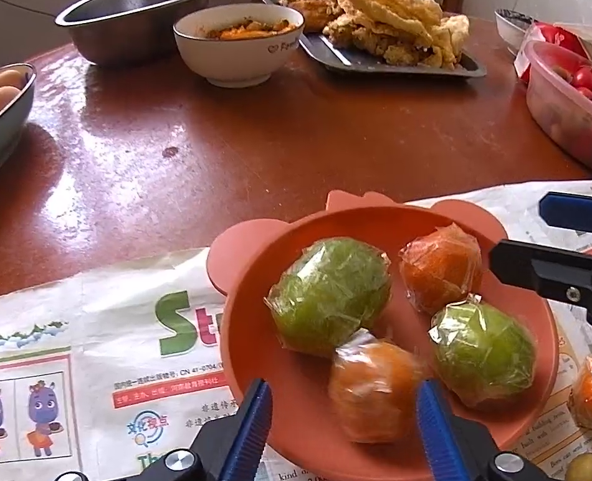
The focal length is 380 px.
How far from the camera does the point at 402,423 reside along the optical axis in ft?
0.409

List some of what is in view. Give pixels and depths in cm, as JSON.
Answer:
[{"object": "salmon-coloured plate", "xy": [243, 348], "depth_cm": 14.8}, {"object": "steel bowl", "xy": [137, 18], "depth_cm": 30.0}]

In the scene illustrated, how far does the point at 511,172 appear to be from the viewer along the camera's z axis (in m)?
0.277

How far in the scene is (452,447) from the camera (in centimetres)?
7.3

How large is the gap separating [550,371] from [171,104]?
0.329 meters

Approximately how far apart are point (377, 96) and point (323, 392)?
27.1 centimetres

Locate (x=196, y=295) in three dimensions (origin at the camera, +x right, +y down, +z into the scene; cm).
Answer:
(-4.9, 2.5, 18.3)

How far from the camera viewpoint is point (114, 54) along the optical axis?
0.336 meters

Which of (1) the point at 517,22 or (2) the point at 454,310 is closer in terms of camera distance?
(2) the point at 454,310

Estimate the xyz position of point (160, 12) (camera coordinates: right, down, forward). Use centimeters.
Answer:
(-13.4, -22.2, 30.7)

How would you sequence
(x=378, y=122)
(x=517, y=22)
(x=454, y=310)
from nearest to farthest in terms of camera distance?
1. (x=454, y=310)
2. (x=378, y=122)
3. (x=517, y=22)

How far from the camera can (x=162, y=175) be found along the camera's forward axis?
0.812 ft

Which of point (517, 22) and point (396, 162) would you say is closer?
point (396, 162)

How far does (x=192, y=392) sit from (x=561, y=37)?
544mm

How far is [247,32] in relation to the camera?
1.072 ft

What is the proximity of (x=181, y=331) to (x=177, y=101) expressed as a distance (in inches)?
8.61

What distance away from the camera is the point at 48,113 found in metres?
0.311

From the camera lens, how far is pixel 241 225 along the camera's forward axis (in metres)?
0.186
